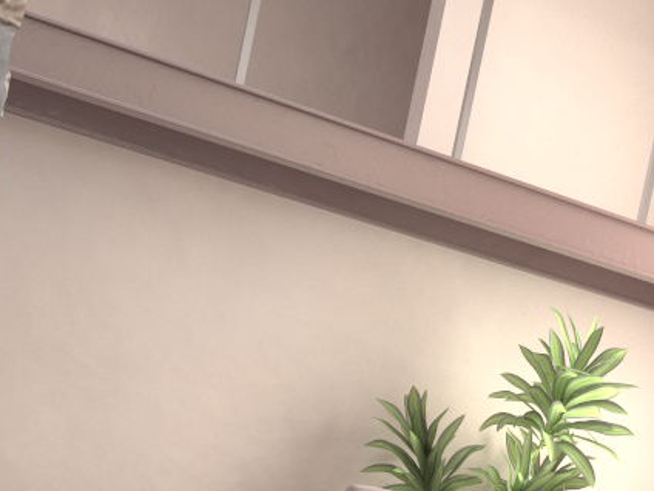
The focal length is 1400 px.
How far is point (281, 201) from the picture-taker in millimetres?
6042

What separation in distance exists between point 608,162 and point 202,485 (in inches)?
96.9

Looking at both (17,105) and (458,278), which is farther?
(458,278)

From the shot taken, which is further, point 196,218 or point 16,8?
point 196,218

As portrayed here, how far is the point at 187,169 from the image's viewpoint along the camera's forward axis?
5.91m

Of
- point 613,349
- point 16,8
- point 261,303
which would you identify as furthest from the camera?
point 261,303

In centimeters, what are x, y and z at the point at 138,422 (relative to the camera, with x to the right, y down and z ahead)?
(-76, 71, 577)

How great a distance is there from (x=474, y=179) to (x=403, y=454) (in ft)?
3.74

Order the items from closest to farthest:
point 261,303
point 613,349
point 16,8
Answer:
point 16,8 → point 613,349 → point 261,303

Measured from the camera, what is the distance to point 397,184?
17.9ft

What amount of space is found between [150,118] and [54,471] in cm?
147

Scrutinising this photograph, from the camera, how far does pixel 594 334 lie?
5689 millimetres

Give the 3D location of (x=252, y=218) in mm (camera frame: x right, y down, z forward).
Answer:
(-296, -97, 5992)

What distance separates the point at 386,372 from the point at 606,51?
1882mm

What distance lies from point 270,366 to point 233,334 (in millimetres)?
204

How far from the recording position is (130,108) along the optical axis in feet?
16.7

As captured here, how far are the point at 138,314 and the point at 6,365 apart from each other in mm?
537

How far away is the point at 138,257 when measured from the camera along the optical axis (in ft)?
19.1

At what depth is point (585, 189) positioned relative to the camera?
667cm

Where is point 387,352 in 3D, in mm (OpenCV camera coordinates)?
(258, 457, 6166)

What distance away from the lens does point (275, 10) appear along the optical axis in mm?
8023

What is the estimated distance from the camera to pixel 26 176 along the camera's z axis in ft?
18.7
